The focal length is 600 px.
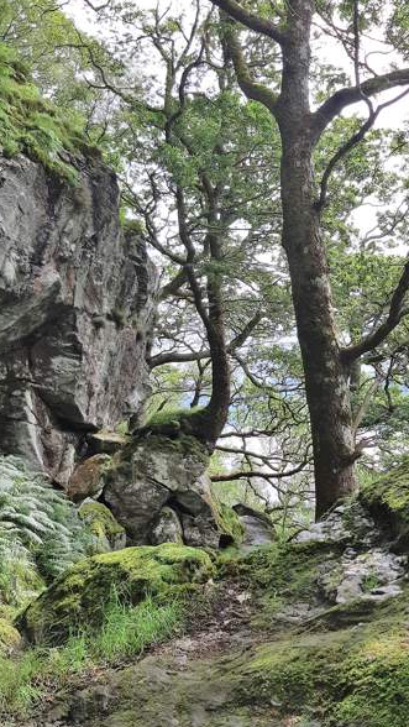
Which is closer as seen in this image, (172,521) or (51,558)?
(51,558)

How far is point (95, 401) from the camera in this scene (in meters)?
11.9

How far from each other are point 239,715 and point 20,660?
66.9 inches

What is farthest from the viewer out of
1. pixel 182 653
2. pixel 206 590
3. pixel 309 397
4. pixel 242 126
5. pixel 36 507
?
pixel 242 126

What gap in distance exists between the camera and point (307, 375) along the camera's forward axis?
7.29 metres

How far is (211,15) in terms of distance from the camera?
11.0m

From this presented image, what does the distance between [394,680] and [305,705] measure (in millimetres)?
438

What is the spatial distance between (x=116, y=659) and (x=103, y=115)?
17.8 metres

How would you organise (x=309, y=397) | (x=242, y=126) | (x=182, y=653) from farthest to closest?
(x=242, y=126) → (x=309, y=397) → (x=182, y=653)

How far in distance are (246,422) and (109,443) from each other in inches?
281

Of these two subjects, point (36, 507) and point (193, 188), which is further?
point (193, 188)

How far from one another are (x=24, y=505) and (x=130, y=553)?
12.2 ft

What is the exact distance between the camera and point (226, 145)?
1123 centimetres

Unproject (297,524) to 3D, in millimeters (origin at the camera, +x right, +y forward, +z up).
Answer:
(2951, 19314, -5083)

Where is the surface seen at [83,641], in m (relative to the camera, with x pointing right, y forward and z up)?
(-0.73, 3.81, -1.68)

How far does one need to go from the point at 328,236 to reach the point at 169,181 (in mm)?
4847

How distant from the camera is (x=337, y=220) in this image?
520 inches

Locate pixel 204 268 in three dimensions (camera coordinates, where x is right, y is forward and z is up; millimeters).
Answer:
(3, 11233, 1785)

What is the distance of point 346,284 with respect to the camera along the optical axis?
1285cm

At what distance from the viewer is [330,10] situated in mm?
8816

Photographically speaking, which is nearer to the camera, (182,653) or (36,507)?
(182,653)

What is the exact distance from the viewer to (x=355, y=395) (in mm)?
12140

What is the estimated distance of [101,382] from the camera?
12252mm
